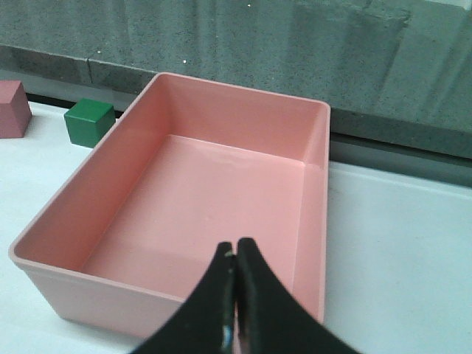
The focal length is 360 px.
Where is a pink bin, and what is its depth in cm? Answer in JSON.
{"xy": [96, 298], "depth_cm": 28.1}
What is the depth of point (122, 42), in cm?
57.0
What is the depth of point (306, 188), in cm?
46.5
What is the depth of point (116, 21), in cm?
63.7
